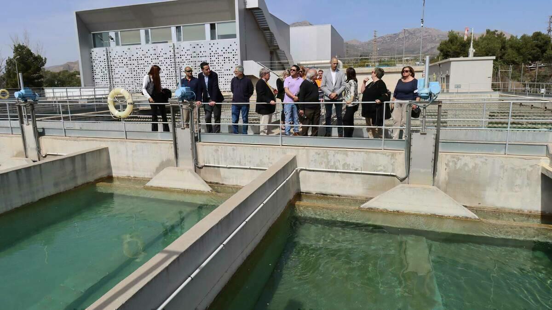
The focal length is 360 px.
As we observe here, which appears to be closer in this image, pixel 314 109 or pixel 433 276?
pixel 433 276

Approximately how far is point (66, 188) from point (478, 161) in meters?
8.57

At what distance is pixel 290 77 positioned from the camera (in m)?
8.27

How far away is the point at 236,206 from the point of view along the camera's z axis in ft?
15.3

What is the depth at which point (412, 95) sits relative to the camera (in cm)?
710

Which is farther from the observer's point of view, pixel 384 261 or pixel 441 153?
pixel 441 153

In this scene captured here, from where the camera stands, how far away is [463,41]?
1820 inches

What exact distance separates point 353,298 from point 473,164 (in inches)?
143

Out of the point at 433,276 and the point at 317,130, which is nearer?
the point at 433,276

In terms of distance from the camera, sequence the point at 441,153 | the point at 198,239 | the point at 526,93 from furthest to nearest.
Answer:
the point at 526,93 > the point at 441,153 > the point at 198,239

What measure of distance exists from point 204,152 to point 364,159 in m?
3.57

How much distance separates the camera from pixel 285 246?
557 centimetres

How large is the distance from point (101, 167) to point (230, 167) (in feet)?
11.3

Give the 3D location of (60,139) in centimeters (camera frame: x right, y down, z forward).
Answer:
(-564, -41, 941)

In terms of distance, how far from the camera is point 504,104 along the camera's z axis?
1755cm

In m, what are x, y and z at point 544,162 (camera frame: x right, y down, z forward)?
(4.48, 0.13, 5.98)

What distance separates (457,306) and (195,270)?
9.75ft

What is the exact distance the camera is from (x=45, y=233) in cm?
627

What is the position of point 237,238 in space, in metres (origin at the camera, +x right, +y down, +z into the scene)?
(-0.51, 1.10, 4.71)

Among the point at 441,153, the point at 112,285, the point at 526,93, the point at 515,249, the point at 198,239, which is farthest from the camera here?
the point at 526,93

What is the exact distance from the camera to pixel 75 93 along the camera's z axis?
26.1 m

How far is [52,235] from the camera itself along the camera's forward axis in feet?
20.2

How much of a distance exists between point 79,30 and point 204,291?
1230 inches
